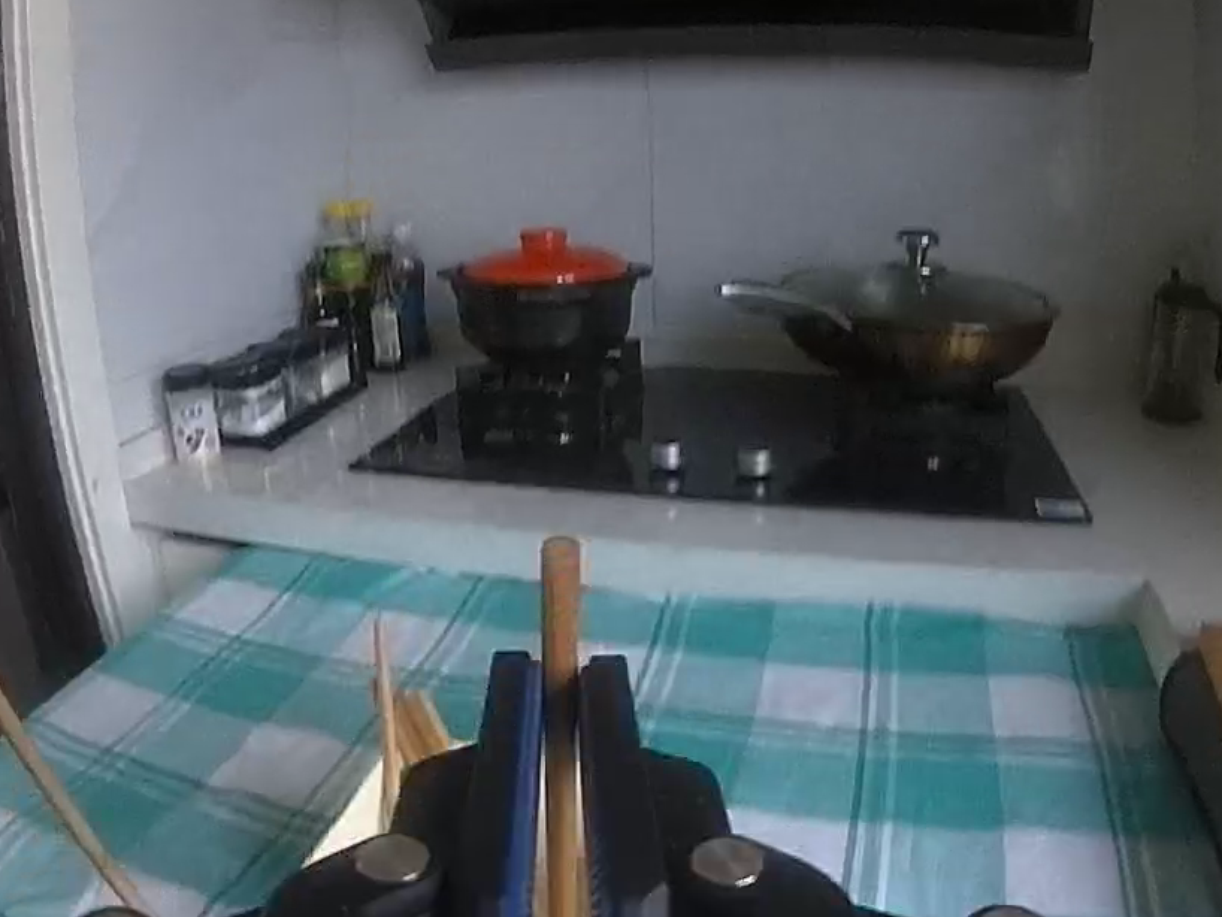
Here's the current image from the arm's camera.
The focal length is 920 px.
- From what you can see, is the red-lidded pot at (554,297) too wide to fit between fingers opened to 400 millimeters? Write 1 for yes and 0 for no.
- 0
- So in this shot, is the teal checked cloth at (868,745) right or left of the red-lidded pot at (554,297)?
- Right
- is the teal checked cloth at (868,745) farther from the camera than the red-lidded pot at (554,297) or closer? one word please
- Closer
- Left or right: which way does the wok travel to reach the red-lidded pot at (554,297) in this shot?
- Left
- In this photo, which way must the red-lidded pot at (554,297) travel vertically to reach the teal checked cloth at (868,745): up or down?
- Down
